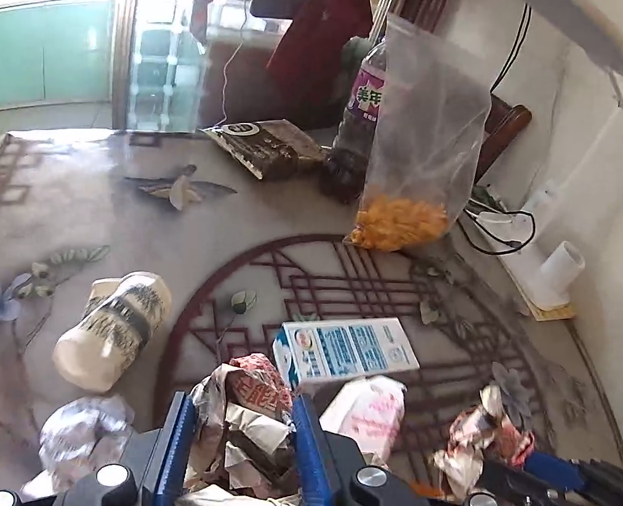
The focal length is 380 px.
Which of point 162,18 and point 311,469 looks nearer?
point 311,469

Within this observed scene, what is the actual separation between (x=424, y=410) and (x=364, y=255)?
19.0 cm

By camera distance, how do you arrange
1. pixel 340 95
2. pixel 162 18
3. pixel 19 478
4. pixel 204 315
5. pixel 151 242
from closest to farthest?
pixel 19 478 < pixel 204 315 < pixel 151 242 < pixel 162 18 < pixel 340 95

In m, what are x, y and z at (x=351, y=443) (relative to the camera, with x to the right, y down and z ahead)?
(0.012, 0.049, 0.091)

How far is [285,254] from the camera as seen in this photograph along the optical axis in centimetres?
39.4

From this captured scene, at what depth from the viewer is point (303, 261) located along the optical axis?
0.396m

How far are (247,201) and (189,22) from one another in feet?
1.935

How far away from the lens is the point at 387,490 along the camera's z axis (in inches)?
2.74

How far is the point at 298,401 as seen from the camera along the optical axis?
4.27 inches

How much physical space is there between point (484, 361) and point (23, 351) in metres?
0.456

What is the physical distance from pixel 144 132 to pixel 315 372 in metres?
0.419

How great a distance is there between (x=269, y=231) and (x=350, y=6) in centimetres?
64.6

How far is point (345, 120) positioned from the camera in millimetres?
444

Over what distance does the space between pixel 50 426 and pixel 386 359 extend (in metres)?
0.243

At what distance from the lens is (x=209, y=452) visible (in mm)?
96

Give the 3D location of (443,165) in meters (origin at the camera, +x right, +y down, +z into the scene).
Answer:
(0.167, -0.112, 0.449)

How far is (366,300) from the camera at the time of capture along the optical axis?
38.8cm

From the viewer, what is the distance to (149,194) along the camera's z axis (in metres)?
0.393

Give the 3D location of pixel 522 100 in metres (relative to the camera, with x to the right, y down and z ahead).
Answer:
(0.439, -0.323, 0.643)

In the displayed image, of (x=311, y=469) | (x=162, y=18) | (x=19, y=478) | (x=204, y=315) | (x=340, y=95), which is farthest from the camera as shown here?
(x=340, y=95)

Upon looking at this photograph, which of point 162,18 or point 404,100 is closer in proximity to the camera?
point 404,100

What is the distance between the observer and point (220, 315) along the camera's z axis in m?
0.311

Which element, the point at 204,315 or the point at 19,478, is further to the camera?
the point at 204,315
